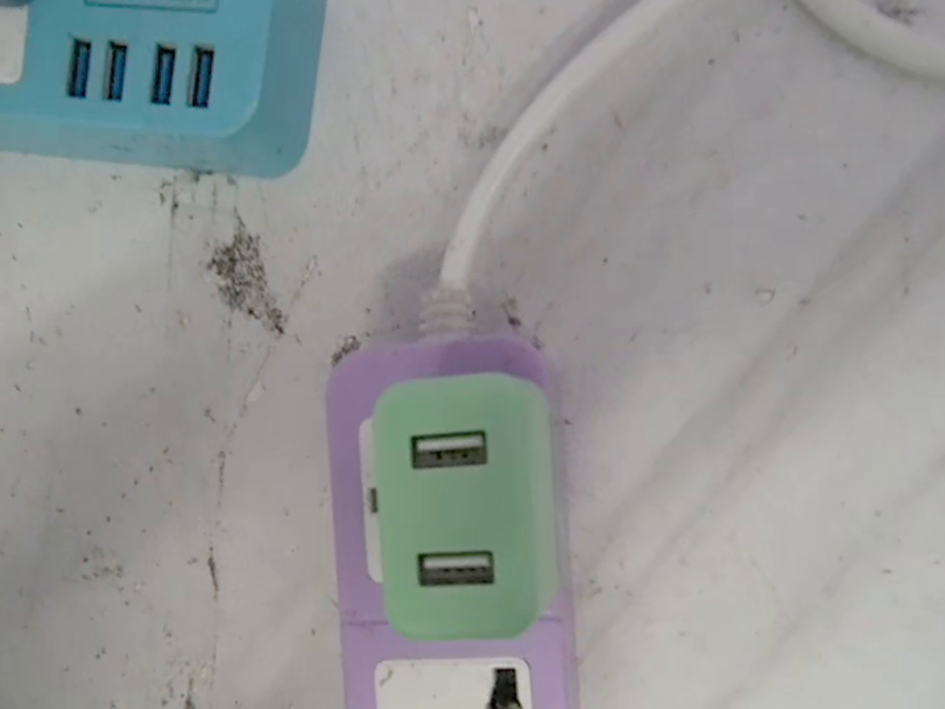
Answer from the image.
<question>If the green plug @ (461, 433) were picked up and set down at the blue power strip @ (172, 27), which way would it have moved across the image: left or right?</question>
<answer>left</answer>
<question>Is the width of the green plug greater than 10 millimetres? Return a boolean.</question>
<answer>true</answer>
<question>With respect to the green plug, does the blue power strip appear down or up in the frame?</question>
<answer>up</answer>
